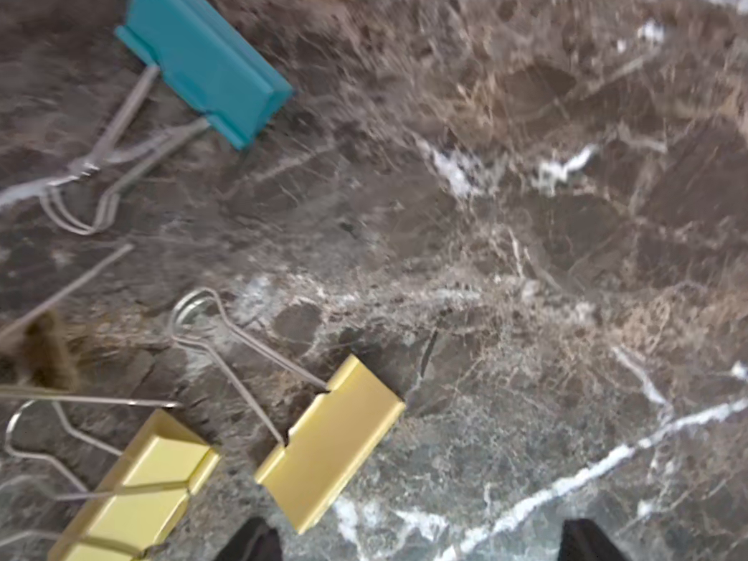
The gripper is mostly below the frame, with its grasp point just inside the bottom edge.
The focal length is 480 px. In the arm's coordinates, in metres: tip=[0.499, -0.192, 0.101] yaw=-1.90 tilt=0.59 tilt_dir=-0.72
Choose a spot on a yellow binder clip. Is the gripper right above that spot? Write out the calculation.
Yellow binder clip: at (313, 461)
Spot straight below the gripper: (369, 448)
Gap right in the picture ≈ -0.018 m
Gap up in the picture ≈ -0.005 m
Picture right, in the arm's axes = (cos(yaw), sin(yaw)) = (cos(-1.90), sin(-1.90)) = (-0.323, -0.946)
Picture up, in the arm's axes = (-sin(yaw), cos(yaw)) = (0.946, -0.323)
Move = gap right · picture right + gap up · picture up = -0.018 · (-0.323, -0.946) + (-0.005) · (0.946, -0.323) = (0.001, 0.019) m
Goal = tip + move = (0.499, -0.192) + (0.001, 0.019) = (0.500, -0.173) m
Distance to move = √(0.001² + 0.019²) = 0.019 m
Lined up (within 0.02 m)? 0.019 < 0.02, so yes
